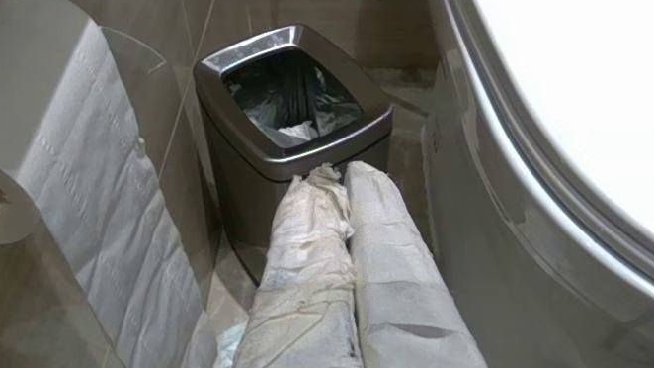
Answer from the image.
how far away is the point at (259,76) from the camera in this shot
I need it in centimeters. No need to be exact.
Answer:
81 centimeters
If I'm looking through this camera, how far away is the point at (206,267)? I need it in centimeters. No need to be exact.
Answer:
88 centimeters
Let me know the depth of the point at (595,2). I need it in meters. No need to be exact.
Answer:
0.56 meters
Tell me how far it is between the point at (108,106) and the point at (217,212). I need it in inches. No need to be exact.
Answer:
25 inches
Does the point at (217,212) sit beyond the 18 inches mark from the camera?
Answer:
yes
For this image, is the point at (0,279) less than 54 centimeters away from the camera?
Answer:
yes
